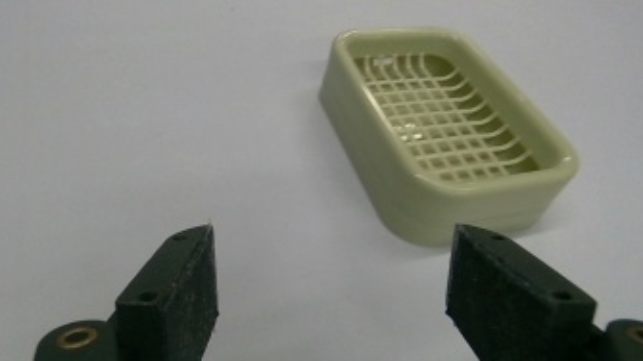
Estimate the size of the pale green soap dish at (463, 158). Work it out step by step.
Real span ≈ 13.0 cm
Edge pixels: (337, 37), (519, 227)
Span in pixels = sqrt((519 - 337)^2 + (227 - 37)^2) = 263 px
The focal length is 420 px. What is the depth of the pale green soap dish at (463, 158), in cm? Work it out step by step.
Depth = focal length * real span / span in pixels = 420 * 13.0 / 263 = 20.8 cm
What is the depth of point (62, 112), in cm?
20.7
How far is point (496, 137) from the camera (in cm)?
20.6
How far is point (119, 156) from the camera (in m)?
0.194
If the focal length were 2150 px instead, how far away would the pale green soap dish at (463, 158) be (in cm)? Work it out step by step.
Depth = focal length * real span / span in pixels = 2150 * 13.0 / 263 = 106.3 cm
